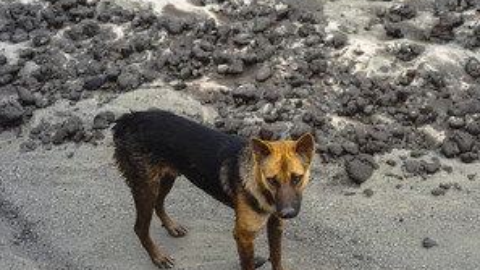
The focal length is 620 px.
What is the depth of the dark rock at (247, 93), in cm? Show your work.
Opposite edges: (232, 92), (259, 92)
Real size: about 28.7 cm
Size in the image = 259 - 232 = 27 px
Distance from the camera = focal length * real size / size in the image = 620 * 28.7 / 27 = 659.0 cm
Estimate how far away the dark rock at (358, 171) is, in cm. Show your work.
Opposite edges: (344, 169), (375, 169)
Real size: about 28.0 cm
Size in the image = 375 - 344 = 31 px
Distance from the camera = focal length * real size / size in the image = 620 * 28.0 / 31 = 560.0 cm
